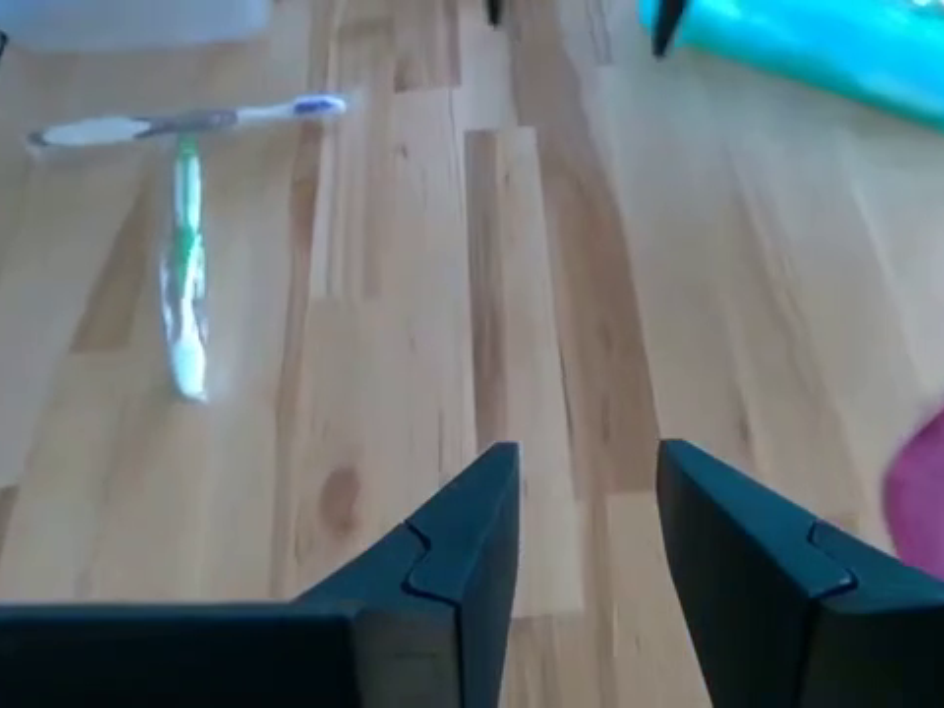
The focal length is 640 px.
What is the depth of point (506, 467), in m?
0.093
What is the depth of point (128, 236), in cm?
36.5
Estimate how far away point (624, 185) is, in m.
0.373
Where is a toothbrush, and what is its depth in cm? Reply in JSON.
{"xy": [117, 128], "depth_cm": 40.0}
